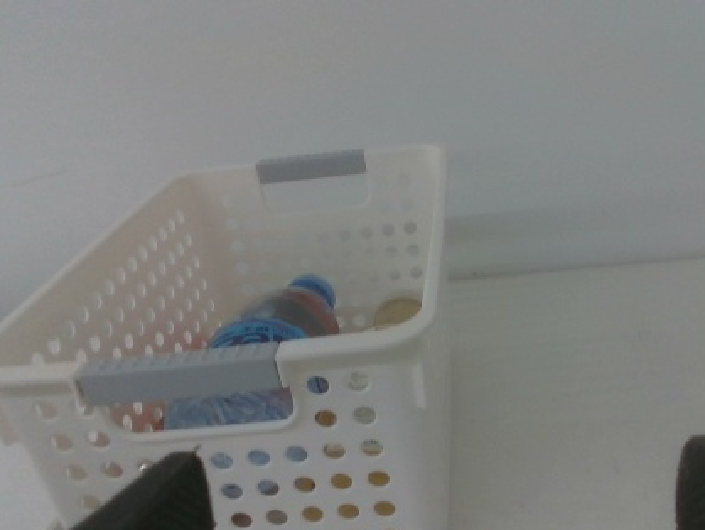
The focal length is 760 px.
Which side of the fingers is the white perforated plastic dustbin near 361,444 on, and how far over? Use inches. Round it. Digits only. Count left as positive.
1
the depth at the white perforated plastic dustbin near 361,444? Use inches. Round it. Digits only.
11
